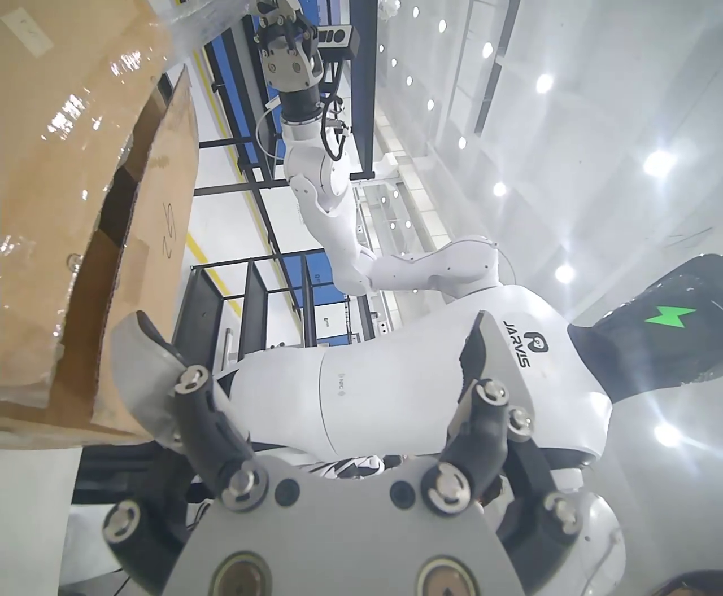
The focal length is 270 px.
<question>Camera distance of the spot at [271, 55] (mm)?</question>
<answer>323</answer>
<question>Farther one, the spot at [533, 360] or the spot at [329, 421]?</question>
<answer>spot at [329, 421]</answer>
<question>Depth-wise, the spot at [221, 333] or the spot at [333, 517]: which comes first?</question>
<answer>spot at [333, 517]</answer>
